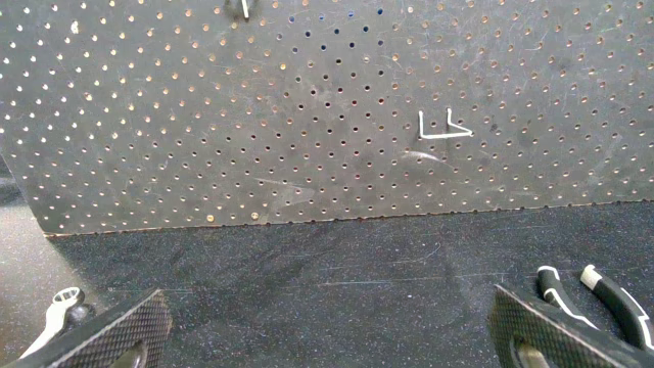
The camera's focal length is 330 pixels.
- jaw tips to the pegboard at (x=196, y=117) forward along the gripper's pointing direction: 24.8cm
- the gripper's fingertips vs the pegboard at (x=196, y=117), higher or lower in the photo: lower
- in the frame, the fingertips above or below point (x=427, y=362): above
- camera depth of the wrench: 30.7cm
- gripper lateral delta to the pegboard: left: 14.0cm
